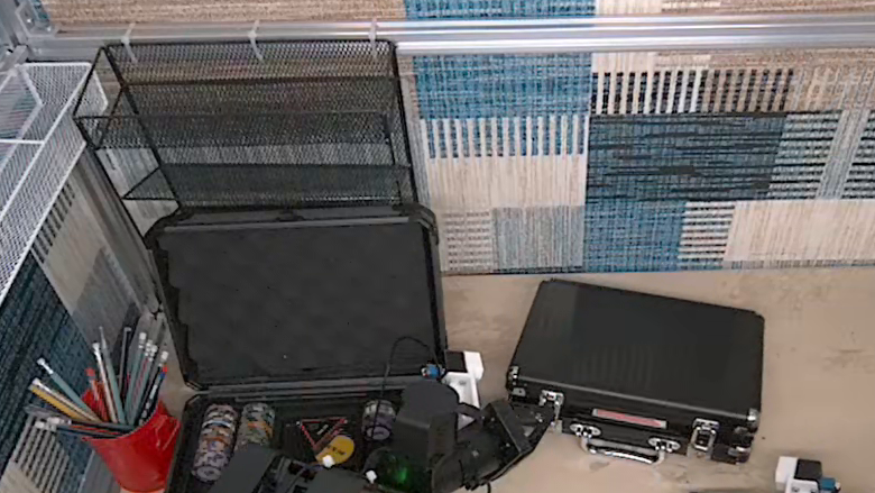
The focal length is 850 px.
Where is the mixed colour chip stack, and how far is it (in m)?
(212, 444), 1.005 m
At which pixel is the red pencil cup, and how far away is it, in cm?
(140, 455), 94.7 cm
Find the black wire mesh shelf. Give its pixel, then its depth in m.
(195, 127), 1.069 m
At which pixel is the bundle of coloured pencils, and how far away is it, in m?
(112, 395), 0.977 m
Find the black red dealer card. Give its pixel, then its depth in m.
(318, 431), 1.044 m
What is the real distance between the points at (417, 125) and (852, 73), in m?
0.54
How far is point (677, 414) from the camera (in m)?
0.97
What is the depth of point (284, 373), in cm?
104.7
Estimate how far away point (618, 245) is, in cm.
123.3
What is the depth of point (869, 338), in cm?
116.3
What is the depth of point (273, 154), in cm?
110.3
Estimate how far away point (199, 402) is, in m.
1.04
